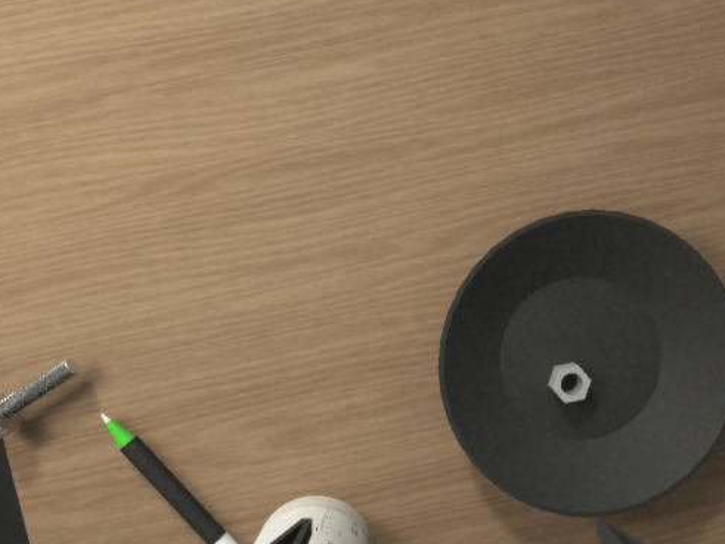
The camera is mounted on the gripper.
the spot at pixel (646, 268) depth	31 centimeters
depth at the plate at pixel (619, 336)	32 centimeters
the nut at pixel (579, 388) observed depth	32 centimeters
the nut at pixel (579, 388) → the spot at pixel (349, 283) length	14 centimeters
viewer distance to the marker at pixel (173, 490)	33 centimeters
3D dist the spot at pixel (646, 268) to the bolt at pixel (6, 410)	35 centimeters
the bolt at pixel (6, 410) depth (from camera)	33 centimeters
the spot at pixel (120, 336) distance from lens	34 centimeters
